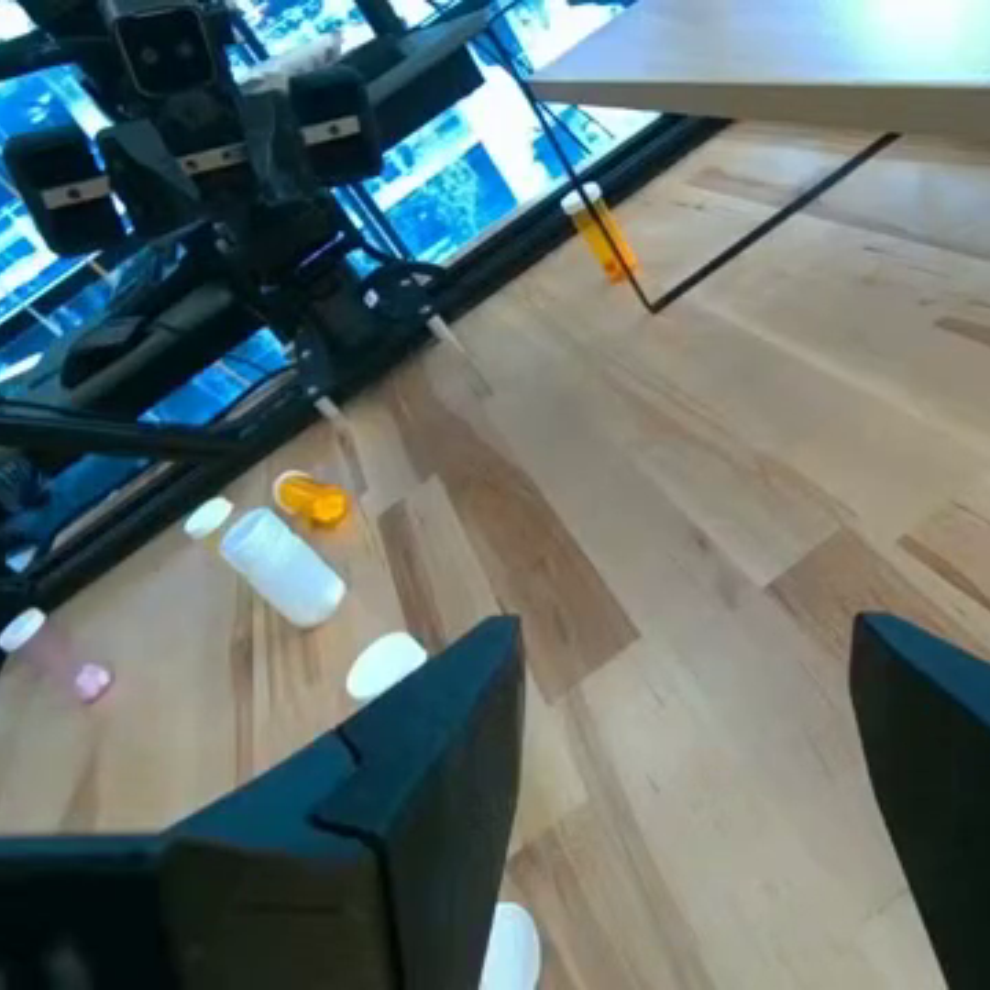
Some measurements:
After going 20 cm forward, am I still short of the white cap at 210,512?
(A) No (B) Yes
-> (B) Yes
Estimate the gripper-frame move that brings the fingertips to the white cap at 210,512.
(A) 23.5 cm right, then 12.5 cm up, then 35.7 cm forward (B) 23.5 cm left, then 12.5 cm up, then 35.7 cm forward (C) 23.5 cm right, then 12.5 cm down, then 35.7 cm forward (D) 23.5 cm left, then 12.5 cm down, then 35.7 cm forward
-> (D) 23.5 cm left, then 12.5 cm down, then 35.7 cm forward
